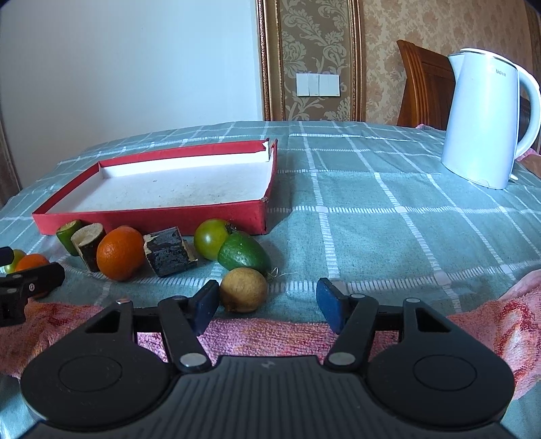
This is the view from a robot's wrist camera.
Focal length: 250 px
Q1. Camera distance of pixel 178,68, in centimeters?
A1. Somewhere near 77.1 cm.

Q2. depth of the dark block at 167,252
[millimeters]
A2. The dark block at 167,252 sits about 173 mm away.

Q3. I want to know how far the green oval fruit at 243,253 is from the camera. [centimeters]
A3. It's 17.2 cm away.

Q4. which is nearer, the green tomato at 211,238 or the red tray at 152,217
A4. The green tomato is in front.

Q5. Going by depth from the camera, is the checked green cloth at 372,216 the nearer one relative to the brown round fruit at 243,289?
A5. No.

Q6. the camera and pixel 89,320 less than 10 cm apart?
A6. Yes.

